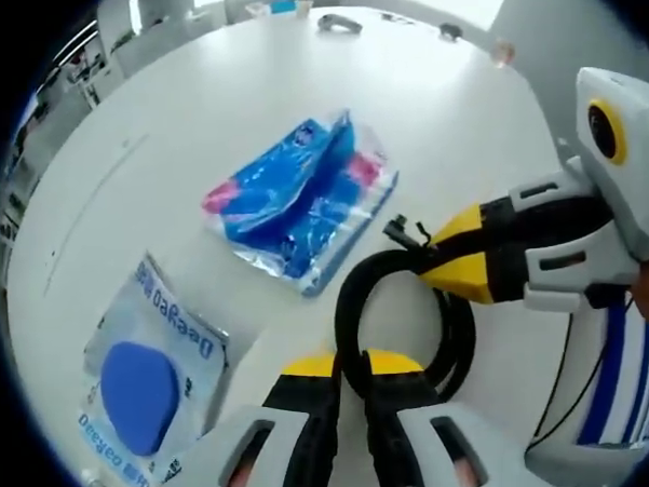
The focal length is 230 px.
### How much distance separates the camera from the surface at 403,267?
About 13.8 cm

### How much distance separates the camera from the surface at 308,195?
About 15.5 cm

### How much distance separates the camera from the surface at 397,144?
About 21.0 cm

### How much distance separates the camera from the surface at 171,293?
About 12.2 cm

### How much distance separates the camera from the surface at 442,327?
About 13.8 cm

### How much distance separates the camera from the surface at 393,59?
About 33.0 cm

